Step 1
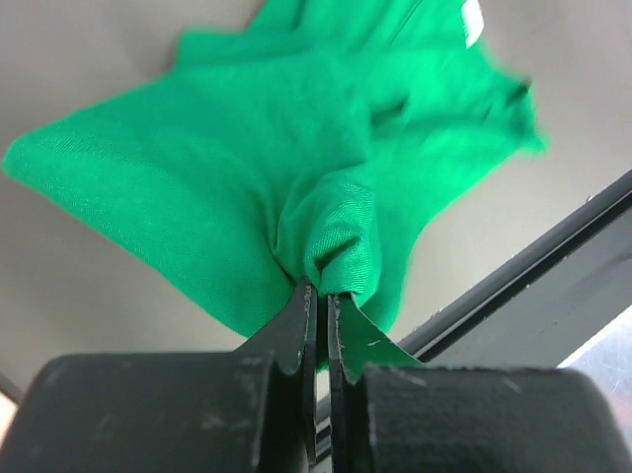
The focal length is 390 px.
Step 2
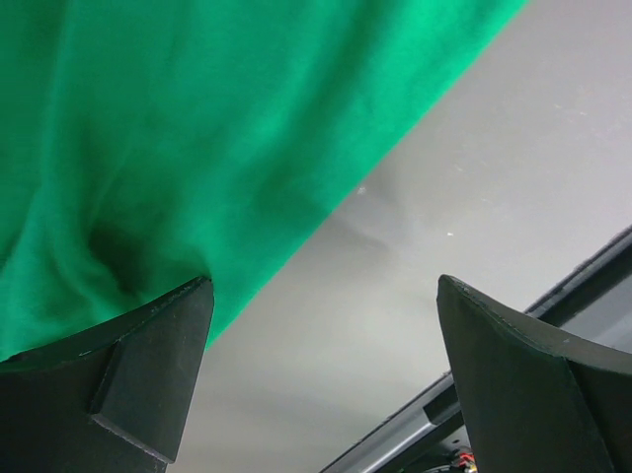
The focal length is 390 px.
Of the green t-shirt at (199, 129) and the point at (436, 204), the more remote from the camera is the point at (436, 204).
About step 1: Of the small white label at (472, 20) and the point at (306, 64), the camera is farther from the small white label at (472, 20).
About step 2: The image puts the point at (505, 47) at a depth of 126 mm.
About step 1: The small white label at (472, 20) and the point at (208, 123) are 231 mm apart.
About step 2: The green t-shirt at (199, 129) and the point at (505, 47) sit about 102 mm from each other.
